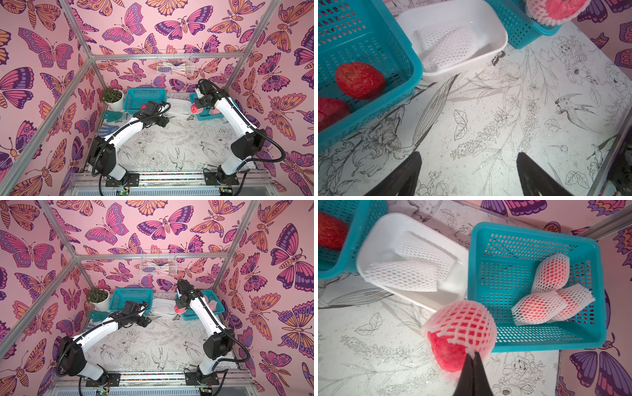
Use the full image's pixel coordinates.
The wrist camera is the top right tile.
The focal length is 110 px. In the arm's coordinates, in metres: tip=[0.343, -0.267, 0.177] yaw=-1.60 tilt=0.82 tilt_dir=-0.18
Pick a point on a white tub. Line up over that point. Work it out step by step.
White tub: at (504, 38)
Where the gripper would land: (458, 145)
Gap right in the picture ≈ 0.102 m
Gap up in the picture ≈ 0.234 m
Picture right, in the arm's axes = (cos(yaw), sin(yaw)) = (cos(-1.60), sin(-1.60)) = (-0.029, -1.000)
Picture up, in the arm's axes = (-sin(yaw), cos(yaw)) = (1.000, -0.029)
Move = gap right × picture right + gap up × picture up = 0.102 × (-0.029, -1.000) + 0.234 × (1.000, -0.029) = (0.231, -0.109) m
Target = tip + move = (0.343, -0.267) + (0.231, -0.109) = (0.574, -0.376) m
Length of the move = √(0.231² + (-0.109)²) = 0.255 m
Lined up before the move (within 0.02 m)? 0.255 ≥ 0.02, so no
